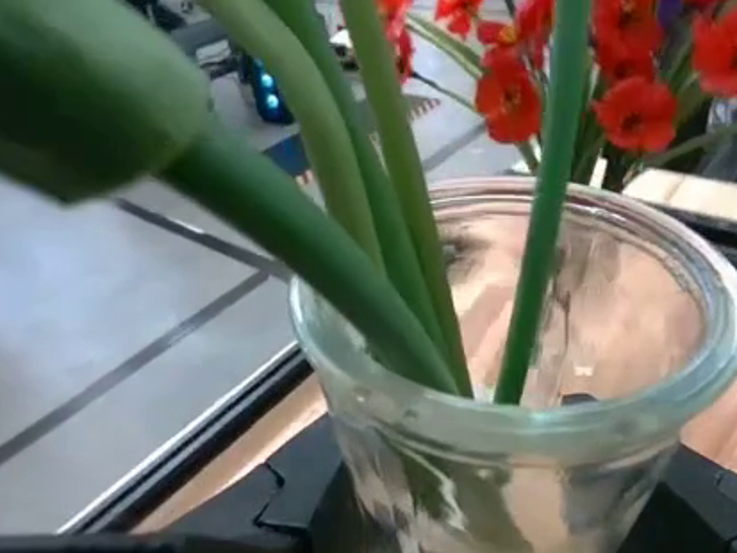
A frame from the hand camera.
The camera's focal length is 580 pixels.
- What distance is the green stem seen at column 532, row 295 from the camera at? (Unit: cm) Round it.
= 8
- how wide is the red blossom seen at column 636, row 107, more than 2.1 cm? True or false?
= true
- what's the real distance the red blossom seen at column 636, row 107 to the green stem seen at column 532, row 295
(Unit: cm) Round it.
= 20
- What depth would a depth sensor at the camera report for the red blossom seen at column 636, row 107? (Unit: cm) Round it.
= 24
